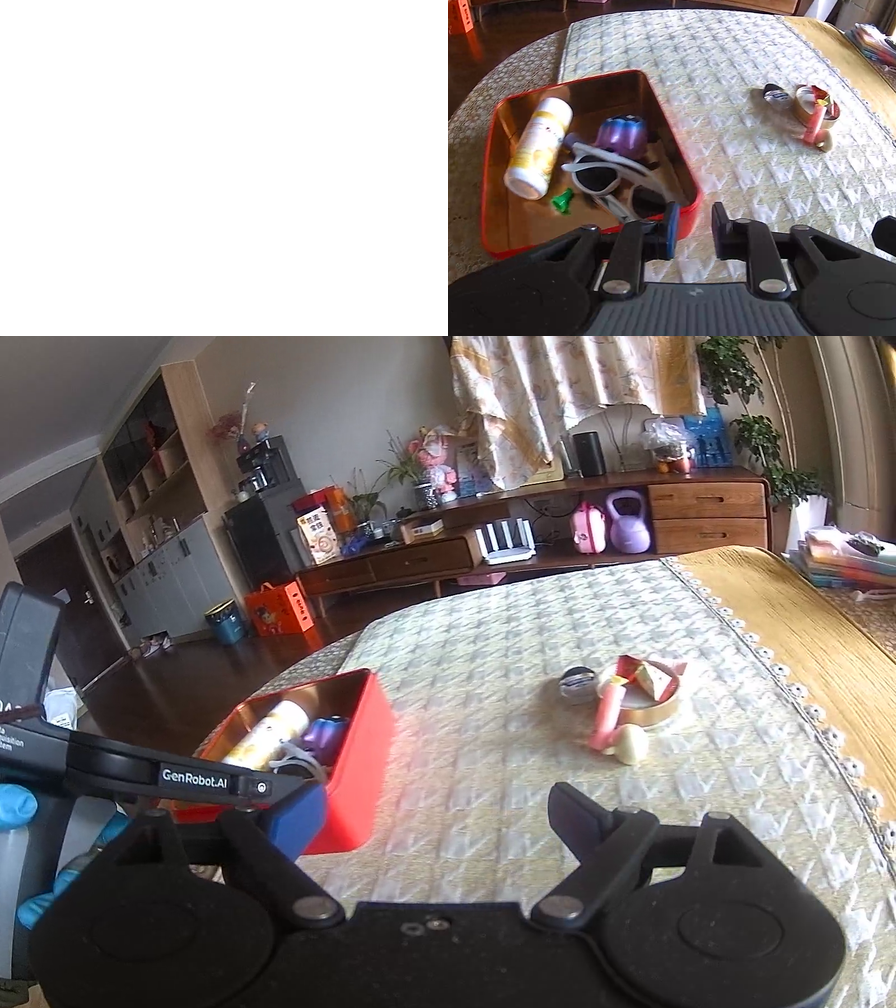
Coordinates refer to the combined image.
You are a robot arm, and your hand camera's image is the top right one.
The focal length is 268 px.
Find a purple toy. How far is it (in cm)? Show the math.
Location: (623, 135)
Edges: (600, 126), (647, 142)
Apparent span = √((647 − 600)² + (142 − 126)²) = 50 px
Physical span ≈ 4.8 cm
Distance = focal length × physical span ÷ apparent span = 268 × 4.8 ÷ 50 = 25.7 cm
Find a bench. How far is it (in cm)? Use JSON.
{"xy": [734, 67], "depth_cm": 42.5}
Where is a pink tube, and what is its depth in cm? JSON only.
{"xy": [814, 124], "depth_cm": 32.2}
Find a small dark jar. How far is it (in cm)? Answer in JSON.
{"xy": [776, 94], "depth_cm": 36.8}
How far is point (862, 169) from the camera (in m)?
0.317
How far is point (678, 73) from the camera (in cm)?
39.5
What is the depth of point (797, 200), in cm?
27.5
